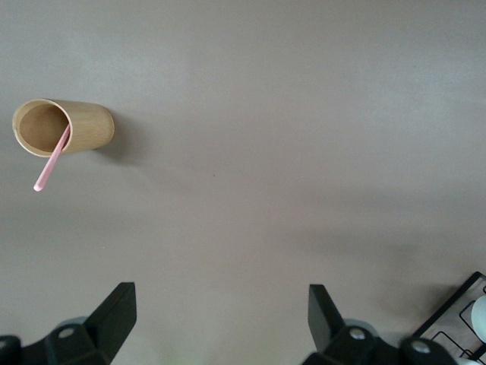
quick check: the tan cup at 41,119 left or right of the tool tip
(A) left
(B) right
A
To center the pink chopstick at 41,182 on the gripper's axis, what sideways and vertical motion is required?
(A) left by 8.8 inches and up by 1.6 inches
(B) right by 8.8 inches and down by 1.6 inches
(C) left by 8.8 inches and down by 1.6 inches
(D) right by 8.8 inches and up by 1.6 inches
A
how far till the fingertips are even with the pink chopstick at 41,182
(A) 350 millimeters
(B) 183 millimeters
B
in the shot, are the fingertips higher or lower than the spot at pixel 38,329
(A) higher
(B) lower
A
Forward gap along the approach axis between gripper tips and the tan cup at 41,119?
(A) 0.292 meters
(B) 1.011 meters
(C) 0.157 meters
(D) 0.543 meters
A
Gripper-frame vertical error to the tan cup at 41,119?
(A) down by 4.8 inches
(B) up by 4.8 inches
B
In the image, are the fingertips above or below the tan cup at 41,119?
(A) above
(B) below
B
